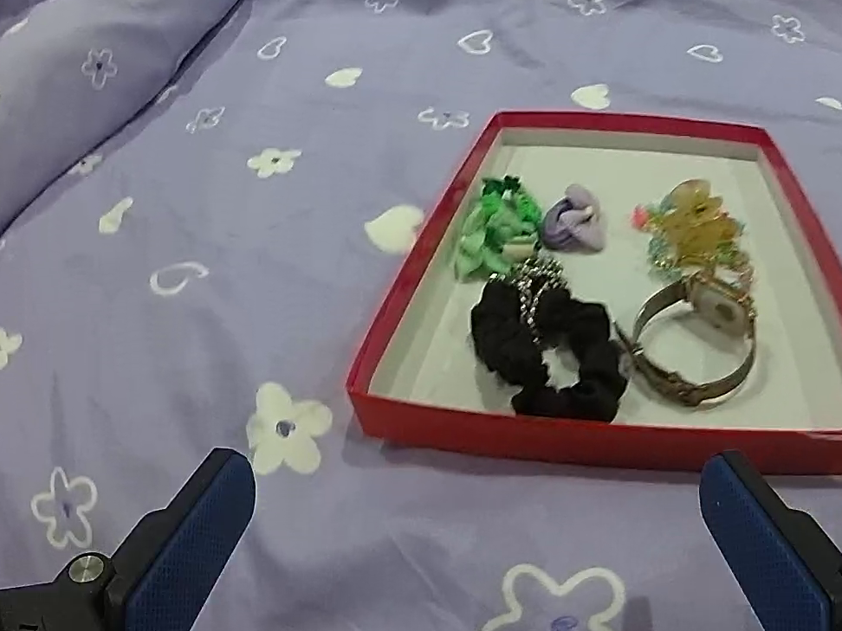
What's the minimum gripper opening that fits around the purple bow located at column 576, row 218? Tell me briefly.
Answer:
Something like 1.3 inches.
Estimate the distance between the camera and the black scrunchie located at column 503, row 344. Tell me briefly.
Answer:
Looks like 8.2 inches.
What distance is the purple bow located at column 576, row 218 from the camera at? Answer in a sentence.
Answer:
That's 11.5 inches.
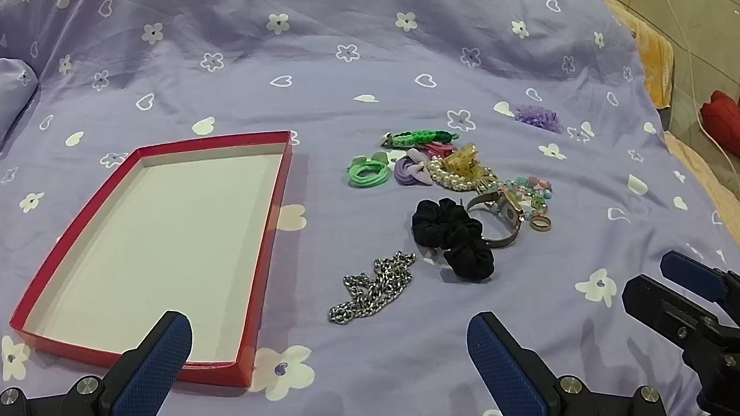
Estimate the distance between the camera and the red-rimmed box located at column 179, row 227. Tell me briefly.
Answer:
Looks like 11.4 inches.
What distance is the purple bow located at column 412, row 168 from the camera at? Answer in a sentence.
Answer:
That's 13.0 inches.
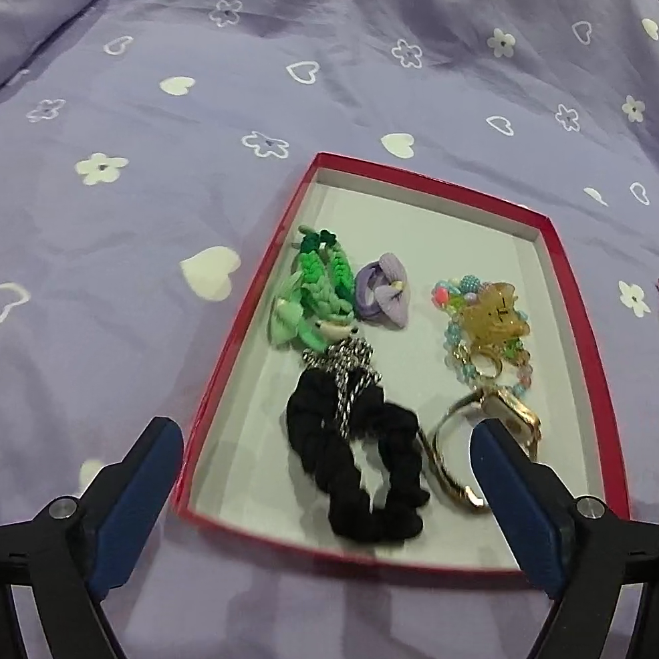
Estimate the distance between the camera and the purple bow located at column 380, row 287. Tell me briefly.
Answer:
Looks like 9.5 inches.
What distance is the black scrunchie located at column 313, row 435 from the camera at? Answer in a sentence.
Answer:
That's 6.8 inches.
